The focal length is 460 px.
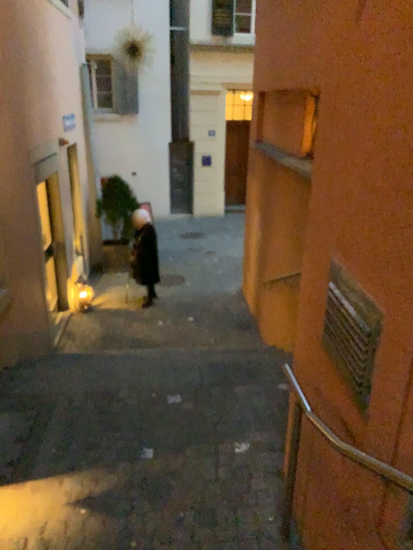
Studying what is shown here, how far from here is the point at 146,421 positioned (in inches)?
125

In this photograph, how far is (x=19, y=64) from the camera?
4.53 m

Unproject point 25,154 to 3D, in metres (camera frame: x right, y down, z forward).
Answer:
(-1.83, -1.16, 4.71)

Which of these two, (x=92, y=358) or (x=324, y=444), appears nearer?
(x=324, y=444)

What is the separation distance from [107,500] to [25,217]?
10.1 feet

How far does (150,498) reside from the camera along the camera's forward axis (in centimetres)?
251

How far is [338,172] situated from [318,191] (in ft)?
0.87

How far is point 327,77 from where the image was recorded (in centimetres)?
181

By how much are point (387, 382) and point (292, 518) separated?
50.3 inches

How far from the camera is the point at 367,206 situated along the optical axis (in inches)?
56.9

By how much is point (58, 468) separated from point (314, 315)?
1.80 metres

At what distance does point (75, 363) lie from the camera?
399 cm

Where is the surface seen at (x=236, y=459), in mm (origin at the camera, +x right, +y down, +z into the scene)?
(188, 1158, 2807)

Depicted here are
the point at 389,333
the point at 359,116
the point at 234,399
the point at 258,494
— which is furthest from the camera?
the point at 234,399

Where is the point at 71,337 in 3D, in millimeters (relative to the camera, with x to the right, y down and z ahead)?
(-1321, 672, 4543)

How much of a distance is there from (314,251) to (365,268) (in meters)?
0.62

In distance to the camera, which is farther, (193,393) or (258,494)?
(193,393)

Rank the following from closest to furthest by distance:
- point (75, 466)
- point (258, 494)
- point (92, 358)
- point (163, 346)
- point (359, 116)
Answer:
point (359, 116) → point (258, 494) → point (75, 466) → point (92, 358) → point (163, 346)

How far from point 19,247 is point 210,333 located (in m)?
2.06

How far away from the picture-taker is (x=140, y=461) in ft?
9.15

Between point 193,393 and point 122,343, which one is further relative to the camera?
point 122,343

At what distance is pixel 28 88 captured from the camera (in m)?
4.77

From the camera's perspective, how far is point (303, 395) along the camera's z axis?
2.23 meters
